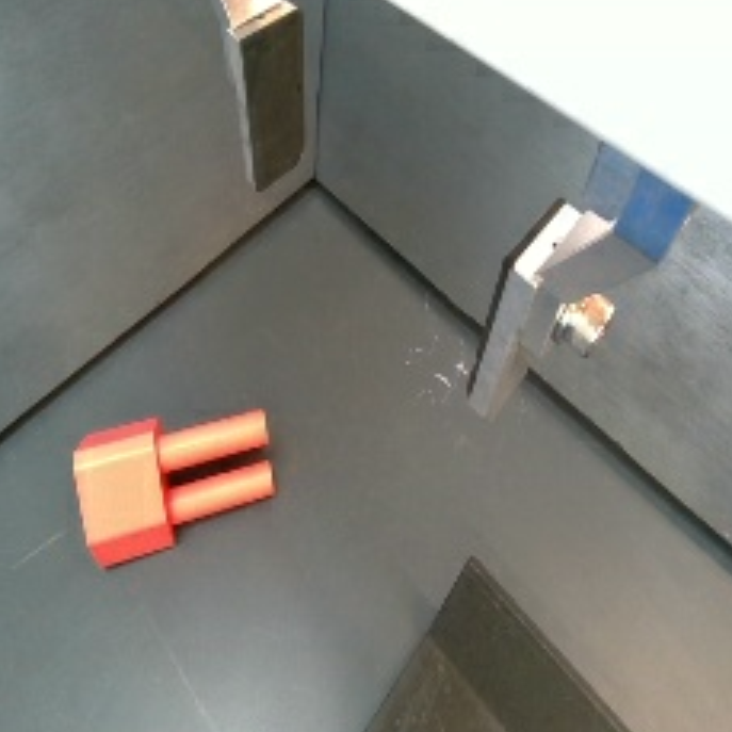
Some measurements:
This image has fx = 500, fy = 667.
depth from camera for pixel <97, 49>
323 mm.

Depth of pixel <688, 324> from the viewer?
300 mm.

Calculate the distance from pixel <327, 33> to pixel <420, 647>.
363 mm.

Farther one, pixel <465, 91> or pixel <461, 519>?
Pixel <465, 91>.

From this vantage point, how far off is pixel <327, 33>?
419 mm.

